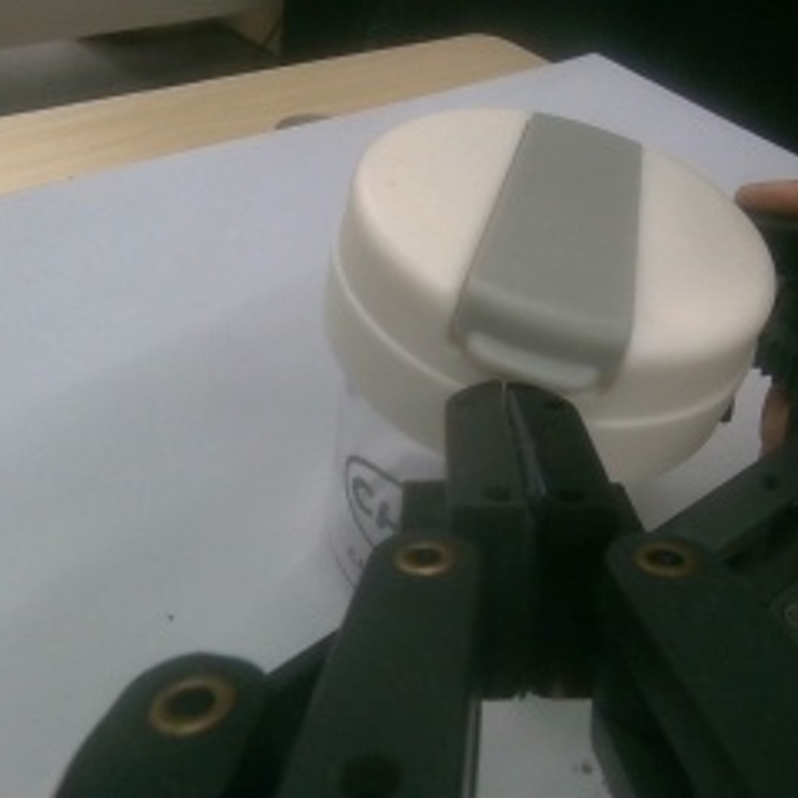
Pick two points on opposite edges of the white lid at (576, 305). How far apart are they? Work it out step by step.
True size: about 7.1 cm
Endpoints: (336, 242), (751, 351)
Size in the image = sqrt((751 - 336)^2 + (351 - 242)^2) = 429 px
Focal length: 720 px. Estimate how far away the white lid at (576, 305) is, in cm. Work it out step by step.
Distance from the camera = focal length * true size / size in the image = 720 * 7.1 / 429 = 11.9 cm
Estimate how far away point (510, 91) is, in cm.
46.2
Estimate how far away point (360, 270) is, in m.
0.118
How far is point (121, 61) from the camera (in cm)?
174.9
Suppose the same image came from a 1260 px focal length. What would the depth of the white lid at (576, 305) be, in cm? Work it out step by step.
Distance from the camera = focal length * true size / size in the image = 1260 * 7.1 / 429 = 20.9 cm
